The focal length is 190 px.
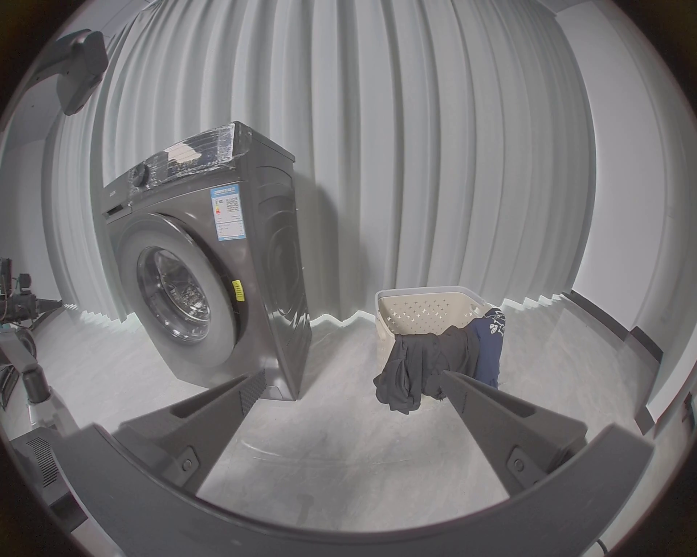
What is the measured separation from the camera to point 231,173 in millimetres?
299

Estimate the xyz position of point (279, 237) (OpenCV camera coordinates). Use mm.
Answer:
(-201, -117, 521)

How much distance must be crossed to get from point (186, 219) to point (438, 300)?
0.820 meters

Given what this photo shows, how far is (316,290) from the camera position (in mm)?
1013

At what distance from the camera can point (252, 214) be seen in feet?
1.187

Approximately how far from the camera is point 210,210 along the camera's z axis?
327 mm

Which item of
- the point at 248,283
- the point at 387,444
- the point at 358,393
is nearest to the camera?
the point at 248,283

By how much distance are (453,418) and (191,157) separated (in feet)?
3.404

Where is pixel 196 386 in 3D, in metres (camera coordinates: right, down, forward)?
(-0.662, 0.471, 0.612)

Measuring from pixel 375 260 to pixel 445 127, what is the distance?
2.543ft

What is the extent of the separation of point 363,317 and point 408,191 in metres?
0.730

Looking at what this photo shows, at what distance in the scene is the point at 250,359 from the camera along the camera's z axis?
0.502m

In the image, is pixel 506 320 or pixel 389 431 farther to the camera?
pixel 506 320

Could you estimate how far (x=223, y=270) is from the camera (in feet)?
1.255

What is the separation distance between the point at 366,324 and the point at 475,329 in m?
0.653

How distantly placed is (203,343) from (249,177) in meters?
0.473

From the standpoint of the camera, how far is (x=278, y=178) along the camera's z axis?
0.496 meters

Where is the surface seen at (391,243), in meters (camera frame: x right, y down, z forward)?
(0.206, -0.168, 0.889)

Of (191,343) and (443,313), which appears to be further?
(443,313)

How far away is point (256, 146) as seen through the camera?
34.5 cm

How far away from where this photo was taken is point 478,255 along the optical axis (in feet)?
3.095

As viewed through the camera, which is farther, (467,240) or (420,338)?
(467,240)

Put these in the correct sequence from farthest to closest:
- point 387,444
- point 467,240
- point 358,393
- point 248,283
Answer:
point 467,240 > point 358,393 > point 387,444 > point 248,283
